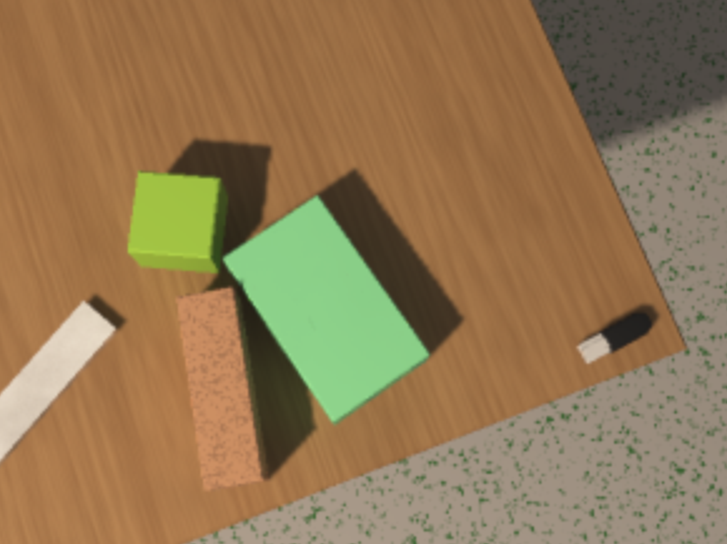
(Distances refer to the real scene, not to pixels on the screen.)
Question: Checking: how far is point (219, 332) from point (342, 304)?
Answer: about 70 mm

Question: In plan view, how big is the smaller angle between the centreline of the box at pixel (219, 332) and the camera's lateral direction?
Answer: about 80 deg

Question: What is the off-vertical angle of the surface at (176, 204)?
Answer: about 90 deg

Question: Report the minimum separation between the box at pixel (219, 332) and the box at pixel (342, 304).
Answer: about 4 mm

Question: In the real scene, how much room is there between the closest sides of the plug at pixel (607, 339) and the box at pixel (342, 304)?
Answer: about 89 mm

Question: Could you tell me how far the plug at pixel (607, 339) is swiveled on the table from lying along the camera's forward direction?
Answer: about 58 deg

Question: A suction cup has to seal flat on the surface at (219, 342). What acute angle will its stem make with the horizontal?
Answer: about 90 deg

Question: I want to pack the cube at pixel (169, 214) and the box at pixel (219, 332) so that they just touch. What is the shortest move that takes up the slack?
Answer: about 18 mm

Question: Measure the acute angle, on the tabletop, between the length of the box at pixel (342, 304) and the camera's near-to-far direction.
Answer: about 39 deg

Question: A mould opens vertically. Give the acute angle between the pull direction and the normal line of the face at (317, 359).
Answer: about 0 deg

